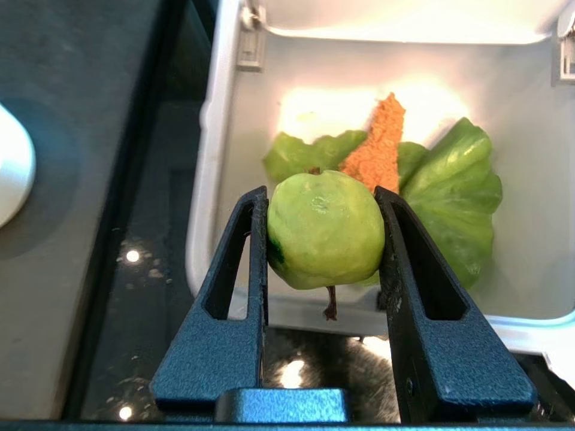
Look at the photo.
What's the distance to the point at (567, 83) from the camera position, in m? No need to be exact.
Depth: 0.16 m.
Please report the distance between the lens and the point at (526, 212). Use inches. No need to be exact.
The camera is 8 in from the point at (526, 212).
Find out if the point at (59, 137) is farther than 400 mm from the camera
No
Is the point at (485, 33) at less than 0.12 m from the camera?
No
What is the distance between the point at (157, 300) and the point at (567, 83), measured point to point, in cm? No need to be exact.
About 25 cm apart.
